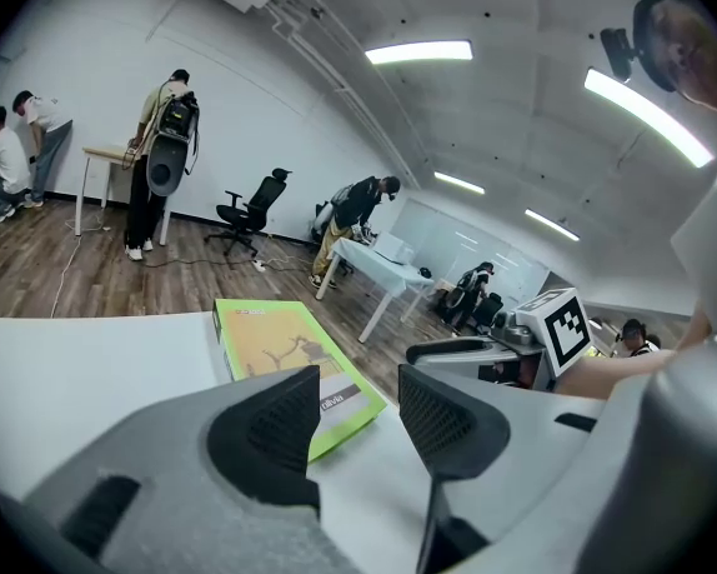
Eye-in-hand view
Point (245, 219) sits 1.93 m from the camera.
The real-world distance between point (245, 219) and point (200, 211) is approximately 0.97 m.
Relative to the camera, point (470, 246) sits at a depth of 4.22 m.
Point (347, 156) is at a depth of 3.23 m.
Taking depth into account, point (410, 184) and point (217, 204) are 4.72 m apart.
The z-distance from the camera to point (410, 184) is 4.84 m.
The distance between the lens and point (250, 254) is 2.19 m.
